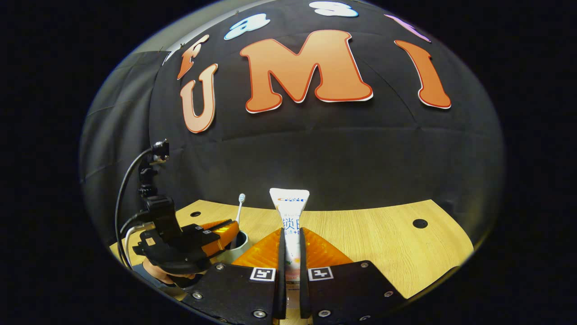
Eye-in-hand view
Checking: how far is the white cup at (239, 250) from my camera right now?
0.214 meters.
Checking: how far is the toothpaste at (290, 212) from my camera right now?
0.149 meters.
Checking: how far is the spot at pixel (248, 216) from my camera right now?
0.493 meters.
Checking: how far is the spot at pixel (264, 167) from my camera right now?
0.467 meters.
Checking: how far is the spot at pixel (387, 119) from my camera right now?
0.293 meters.
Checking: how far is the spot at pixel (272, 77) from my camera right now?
0.342 meters.
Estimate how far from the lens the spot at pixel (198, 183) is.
0.638 meters.
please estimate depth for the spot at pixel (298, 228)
0.130 meters.
